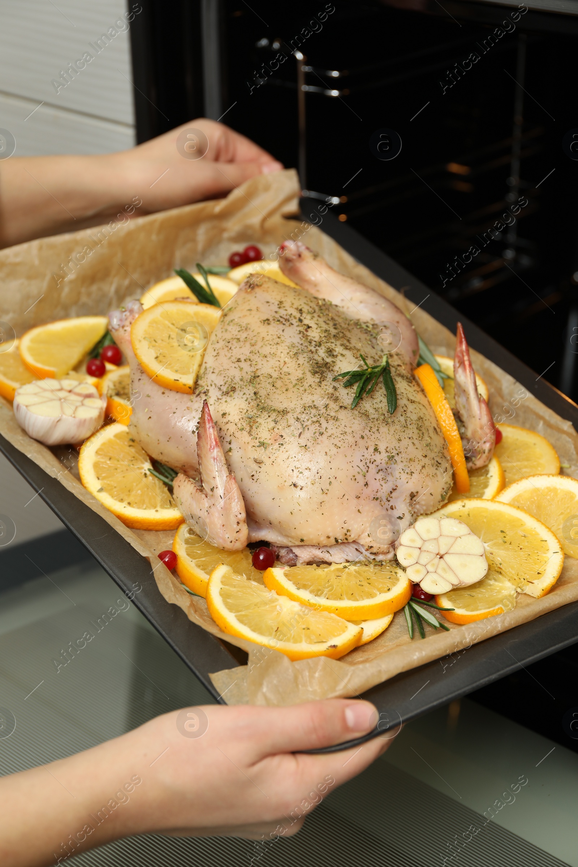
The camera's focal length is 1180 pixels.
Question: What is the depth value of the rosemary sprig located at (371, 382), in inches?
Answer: 26.5 inches

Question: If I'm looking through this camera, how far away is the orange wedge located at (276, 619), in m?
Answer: 0.600 metres

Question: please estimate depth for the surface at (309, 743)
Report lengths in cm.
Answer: 53.2 centimetres

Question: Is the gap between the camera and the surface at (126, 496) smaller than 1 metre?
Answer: yes

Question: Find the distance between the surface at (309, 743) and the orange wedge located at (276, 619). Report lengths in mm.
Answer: 83 millimetres

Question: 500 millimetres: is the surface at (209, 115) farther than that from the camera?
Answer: yes

